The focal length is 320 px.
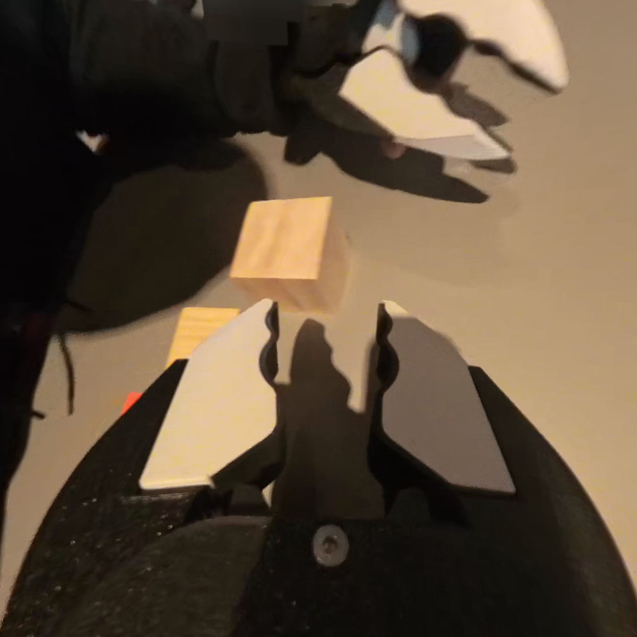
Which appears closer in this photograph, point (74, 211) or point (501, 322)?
point (501, 322)

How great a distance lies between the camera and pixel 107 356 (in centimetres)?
25.1

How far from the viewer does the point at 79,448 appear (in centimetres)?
22.8

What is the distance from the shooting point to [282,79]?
236mm

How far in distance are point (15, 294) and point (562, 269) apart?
40.6cm

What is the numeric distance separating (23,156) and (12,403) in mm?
202

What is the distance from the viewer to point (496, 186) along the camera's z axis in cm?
20.1

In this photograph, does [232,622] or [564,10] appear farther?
[564,10]

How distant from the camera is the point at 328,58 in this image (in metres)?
0.170

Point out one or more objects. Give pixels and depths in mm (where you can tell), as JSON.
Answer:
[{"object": "plain wooden cube", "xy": [290, 248], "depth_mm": 169}, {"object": "red cube", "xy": [133, 401]}]

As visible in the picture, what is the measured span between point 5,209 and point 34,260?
0.045m

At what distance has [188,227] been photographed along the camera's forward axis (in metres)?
0.274

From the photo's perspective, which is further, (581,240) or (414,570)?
(581,240)

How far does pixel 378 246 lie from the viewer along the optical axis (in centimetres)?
21.2

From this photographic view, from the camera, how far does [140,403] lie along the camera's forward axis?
3.05 inches

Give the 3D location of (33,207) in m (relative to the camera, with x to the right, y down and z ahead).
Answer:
(-0.247, -0.096, 0.286)

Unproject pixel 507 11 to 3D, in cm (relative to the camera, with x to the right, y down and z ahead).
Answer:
(7.8, -12.5, 12.9)

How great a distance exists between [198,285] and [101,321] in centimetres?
9.1
